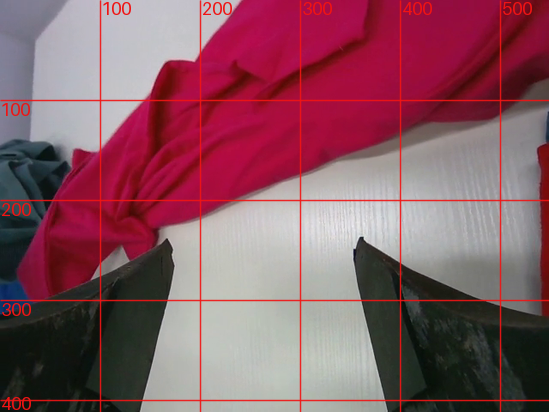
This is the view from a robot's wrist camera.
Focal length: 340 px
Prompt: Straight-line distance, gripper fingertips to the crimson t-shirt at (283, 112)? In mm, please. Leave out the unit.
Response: 144

